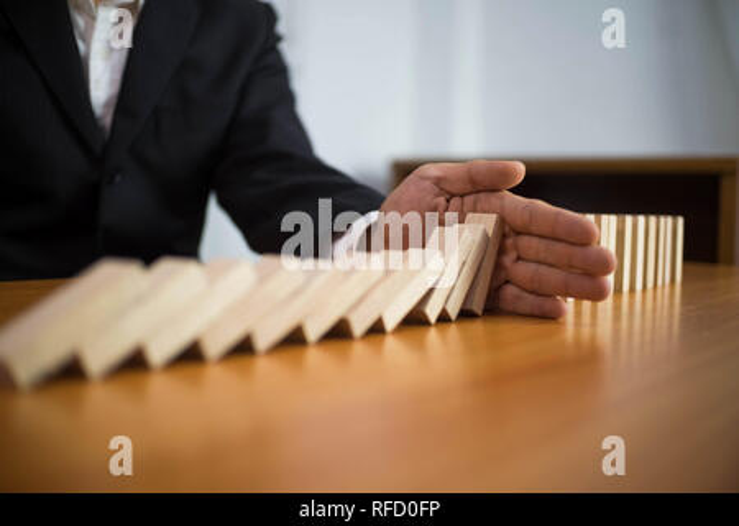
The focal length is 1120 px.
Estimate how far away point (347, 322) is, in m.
0.615
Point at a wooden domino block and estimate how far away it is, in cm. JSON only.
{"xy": [143, 314], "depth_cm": 52.5}
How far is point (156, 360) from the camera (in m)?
0.536
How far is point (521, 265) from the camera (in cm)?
72.6
